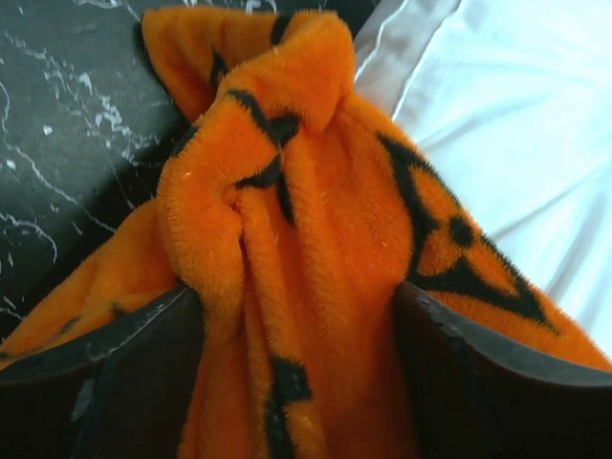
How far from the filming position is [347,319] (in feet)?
0.39

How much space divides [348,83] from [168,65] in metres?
0.15

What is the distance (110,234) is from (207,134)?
0.530 feet

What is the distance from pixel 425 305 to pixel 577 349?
0.135 feet

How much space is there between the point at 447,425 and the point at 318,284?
52 millimetres

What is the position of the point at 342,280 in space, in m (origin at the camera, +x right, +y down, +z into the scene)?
(0.011, 0.015, 0.125)

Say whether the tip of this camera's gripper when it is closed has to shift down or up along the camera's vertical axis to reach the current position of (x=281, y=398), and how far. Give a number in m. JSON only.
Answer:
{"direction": "down", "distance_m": 0.026}

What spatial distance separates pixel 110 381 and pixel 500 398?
0.217ft

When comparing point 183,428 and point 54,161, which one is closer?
point 183,428

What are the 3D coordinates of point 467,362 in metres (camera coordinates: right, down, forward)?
(0.030, 0.025, 0.077)

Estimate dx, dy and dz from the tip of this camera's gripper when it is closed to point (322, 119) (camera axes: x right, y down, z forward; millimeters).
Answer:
(9, -59, 0)

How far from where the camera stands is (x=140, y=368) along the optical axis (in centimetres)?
8.7

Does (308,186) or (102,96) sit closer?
(308,186)

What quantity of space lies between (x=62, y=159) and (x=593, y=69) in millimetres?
290

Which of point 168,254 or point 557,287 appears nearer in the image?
point 168,254

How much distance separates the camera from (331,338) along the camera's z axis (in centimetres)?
11.8

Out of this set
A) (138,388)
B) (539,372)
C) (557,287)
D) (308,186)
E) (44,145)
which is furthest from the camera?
(44,145)

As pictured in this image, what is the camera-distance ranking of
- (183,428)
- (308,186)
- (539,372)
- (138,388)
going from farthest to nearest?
(308,186) → (183,428) → (138,388) → (539,372)

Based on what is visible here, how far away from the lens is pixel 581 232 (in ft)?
0.65

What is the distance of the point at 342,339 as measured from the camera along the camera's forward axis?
11.7cm

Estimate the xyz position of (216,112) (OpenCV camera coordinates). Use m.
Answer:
(-0.028, -0.036, 0.129)

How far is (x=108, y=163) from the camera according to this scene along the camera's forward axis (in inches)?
9.88

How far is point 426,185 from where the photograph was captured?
0.14 meters

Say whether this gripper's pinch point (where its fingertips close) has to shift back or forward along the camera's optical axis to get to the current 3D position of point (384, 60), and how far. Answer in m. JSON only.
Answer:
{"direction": "forward", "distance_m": 0.027}

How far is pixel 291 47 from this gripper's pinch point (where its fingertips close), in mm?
85

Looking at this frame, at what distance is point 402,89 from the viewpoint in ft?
0.56

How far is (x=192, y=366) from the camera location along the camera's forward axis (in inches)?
4.83
